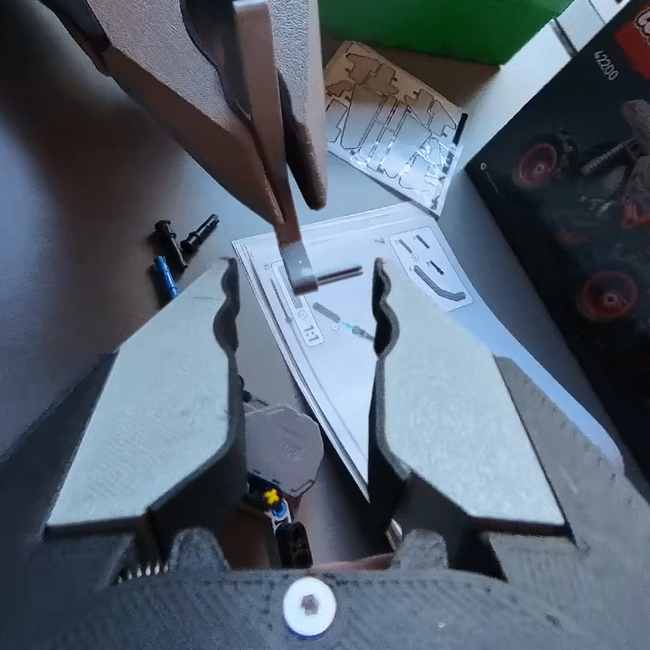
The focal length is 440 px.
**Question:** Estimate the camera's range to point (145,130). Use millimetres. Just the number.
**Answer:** 217

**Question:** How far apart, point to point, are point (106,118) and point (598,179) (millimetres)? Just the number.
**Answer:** 258

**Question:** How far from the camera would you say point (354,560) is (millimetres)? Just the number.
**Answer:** 184

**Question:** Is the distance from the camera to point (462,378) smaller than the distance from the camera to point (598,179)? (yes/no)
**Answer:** yes

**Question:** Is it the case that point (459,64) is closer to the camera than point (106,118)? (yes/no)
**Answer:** no

